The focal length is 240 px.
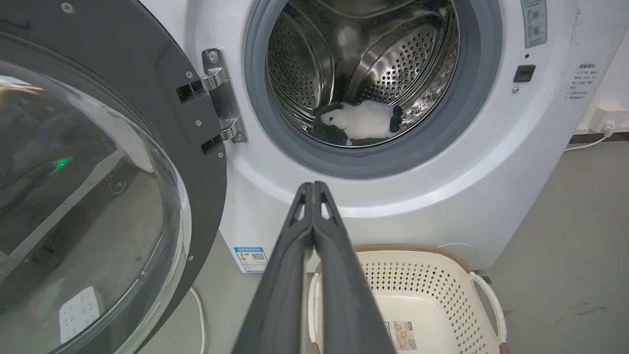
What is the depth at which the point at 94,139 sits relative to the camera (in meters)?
0.232

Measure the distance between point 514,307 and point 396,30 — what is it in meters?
0.711

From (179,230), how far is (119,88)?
15.3 centimetres

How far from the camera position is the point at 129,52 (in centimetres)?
22.5

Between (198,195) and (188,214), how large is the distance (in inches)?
2.73

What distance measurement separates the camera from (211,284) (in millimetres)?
639

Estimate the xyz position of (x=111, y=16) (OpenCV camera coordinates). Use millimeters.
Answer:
(-177, -138, 206)

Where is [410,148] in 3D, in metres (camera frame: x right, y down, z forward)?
(0.172, -0.037, 0.412)

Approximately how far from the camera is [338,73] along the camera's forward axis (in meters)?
0.674

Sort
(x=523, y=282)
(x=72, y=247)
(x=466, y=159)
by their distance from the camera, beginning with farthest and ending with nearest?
(x=523, y=282)
(x=466, y=159)
(x=72, y=247)

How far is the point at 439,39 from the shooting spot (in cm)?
60.6

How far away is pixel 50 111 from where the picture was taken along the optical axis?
0.200m

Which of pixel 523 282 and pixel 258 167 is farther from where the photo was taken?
pixel 523 282

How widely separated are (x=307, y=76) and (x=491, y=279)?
0.707m

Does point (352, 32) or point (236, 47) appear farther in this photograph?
point (352, 32)

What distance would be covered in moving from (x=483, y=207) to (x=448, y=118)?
0.190 m

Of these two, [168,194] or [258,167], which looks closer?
[168,194]

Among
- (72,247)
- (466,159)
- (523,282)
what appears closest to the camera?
(72,247)

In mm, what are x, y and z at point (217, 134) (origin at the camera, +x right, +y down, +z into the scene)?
(-129, -49, 335)

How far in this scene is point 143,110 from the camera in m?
0.250

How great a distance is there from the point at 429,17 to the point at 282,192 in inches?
22.23

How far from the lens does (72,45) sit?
19.0 cm

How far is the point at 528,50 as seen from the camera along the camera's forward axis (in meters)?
0.292
